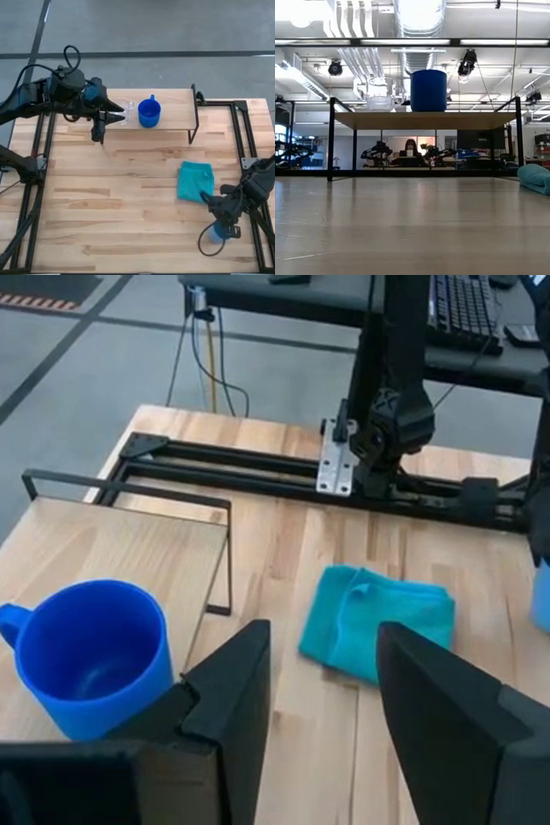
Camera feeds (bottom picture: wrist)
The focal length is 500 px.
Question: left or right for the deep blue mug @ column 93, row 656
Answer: Left, that's it.

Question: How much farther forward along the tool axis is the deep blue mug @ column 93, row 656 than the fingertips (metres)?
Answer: Estimated 0.207 metres.

